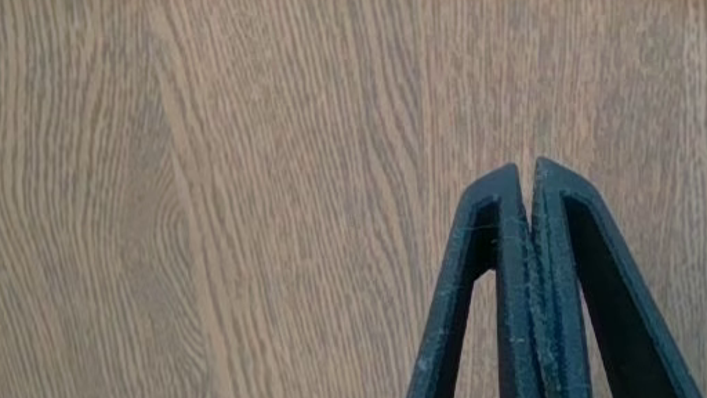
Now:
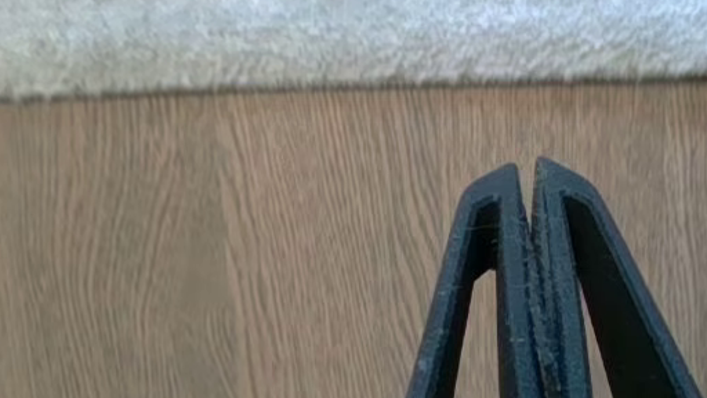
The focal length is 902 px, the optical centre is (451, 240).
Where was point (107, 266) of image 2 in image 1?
[36, 176]
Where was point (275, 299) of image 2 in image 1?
[233, 211]
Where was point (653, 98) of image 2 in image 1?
out of view
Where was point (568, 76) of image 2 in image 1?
out of view
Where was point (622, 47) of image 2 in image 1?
out of view
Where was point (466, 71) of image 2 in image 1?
out of view
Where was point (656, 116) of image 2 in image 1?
out of view
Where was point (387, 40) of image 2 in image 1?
out of view
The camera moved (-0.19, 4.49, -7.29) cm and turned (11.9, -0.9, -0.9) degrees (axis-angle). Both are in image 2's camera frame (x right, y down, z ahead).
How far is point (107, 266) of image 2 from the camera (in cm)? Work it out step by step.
Same point in image 1: (36, 176)
Lens distortion: small
Without the rotation = (36, 176) rotated by (-11.9, 0.9, 0.9) degrees = (50, 358)
Parallax in y = 358 - 266 = 92 px
Pixels from centre = 358 - 240 = 118 px
Depth = (focal length * move down - pixels from centre * move ahead) / parallax = (902 * 4.49 - 118 * (-7.29)) / 92 = (4049.98 - (-860.22)) / 92 = 4910.2 / 92 = 53.4 cm
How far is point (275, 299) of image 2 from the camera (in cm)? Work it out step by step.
Same point in image 1: (233, 211)
Lens distortion: small
Without the rotation = (233, 211) rotated by (-11.9, 0.9, 0.9) degrees = (244, 396)
Parallax in y = 396 - 299 = 97 px
Pixels from centre = 396 - 240 = 156 px
Depth = (focal length * move down - pixels from centre * move ahead) / parallax = (902 * 4.49 - 156 * (-7.29)) / 97 = (4049.98 - (-1137.24)) / 97 = 5187.22 / 97 = 53.5 cm
